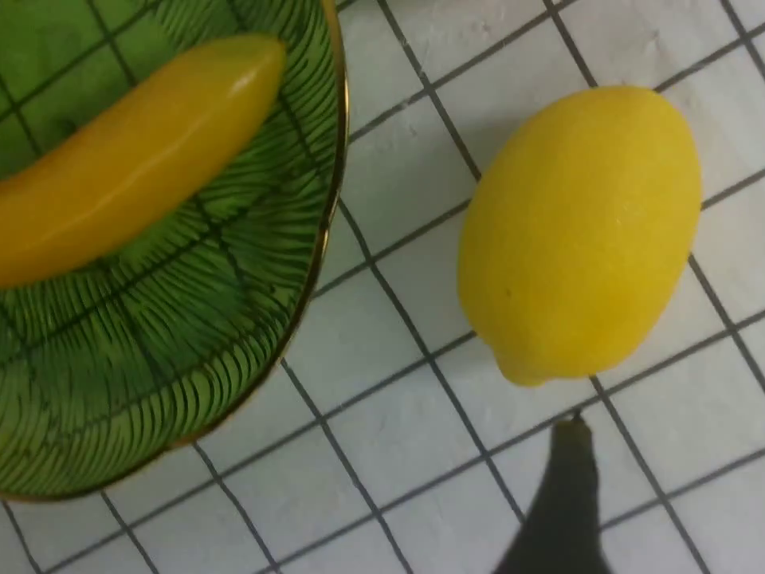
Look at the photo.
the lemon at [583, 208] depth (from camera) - 18.2 centimeters.
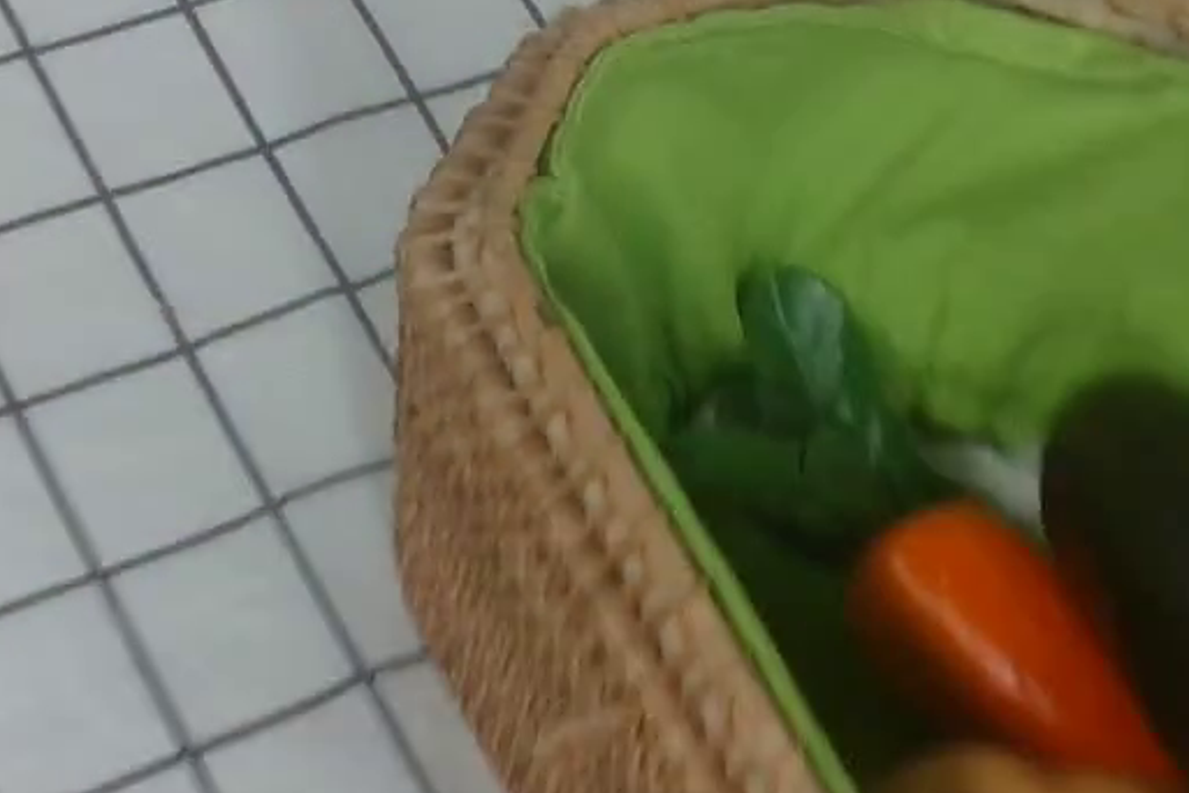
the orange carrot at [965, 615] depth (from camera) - 42.6 centimeters.
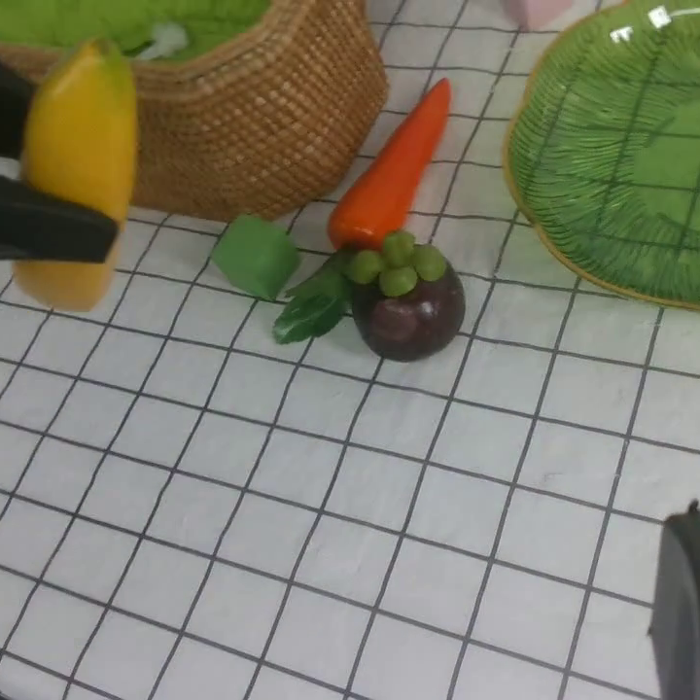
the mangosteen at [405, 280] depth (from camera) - 45.6 centimeters.
